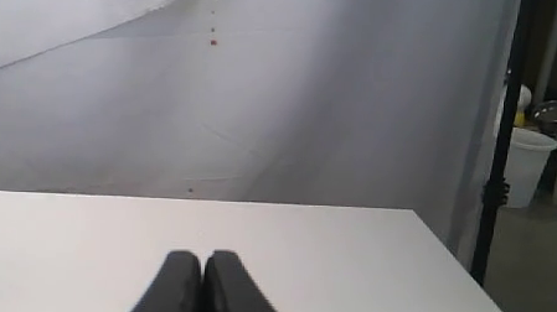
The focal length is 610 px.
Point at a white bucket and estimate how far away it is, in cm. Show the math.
Pixel: (530, 150)
Opposite edges: (522, 207), (536, 133)
Size in pixels = sqrt((536 - 522)^2 + (207 - 133)^2) = 75 px
Real size ≈ 34.7 cm
Distance from the camera = focal length * real size / size in pixels = 610 * 34.7 / 75 = 282.2 cm
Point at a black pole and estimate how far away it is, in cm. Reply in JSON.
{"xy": [496, 187], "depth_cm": 102.9}
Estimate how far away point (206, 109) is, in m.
1.033
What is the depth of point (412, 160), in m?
1.089
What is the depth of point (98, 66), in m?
0.990
